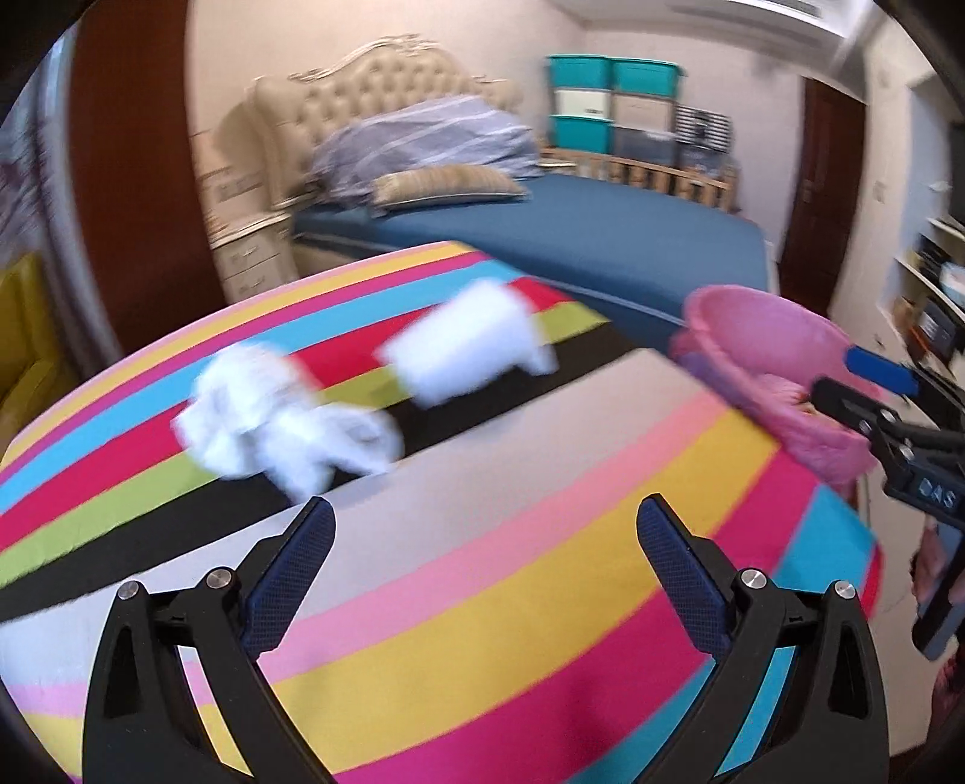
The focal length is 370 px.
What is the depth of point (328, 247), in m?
1.407
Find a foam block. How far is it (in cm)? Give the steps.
Position in the image: (471, 350)
Edges: (400, 384), (534, 315)
Apparent size = sqrt((534 - 400)**2 + (384 - 315)**2) = 151 px
Real size ~ 8.8 cm
Depth = focal length * real size / apparent size = 370 * 8.8 / 151 = 21.6 cm
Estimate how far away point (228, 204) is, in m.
1.300
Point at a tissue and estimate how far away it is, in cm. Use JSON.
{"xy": [283, 422], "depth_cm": 16.2}
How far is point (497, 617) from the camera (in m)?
0.132
